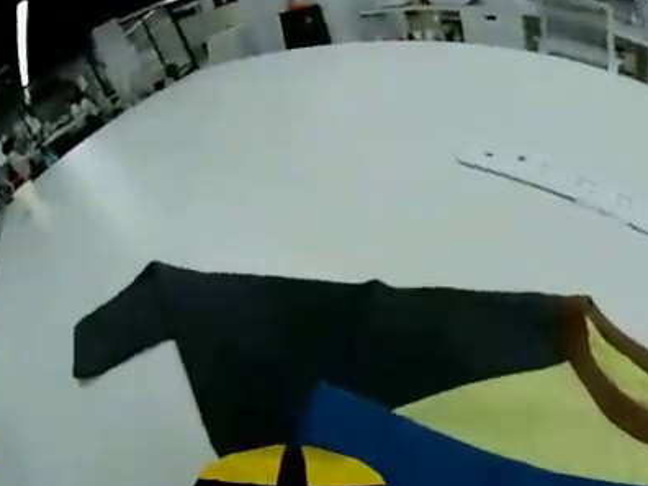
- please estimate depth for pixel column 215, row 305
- roughly 252 mm
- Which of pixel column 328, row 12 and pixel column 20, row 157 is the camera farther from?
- pixel column 20, row 157
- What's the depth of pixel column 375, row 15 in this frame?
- roughly 2259 mm
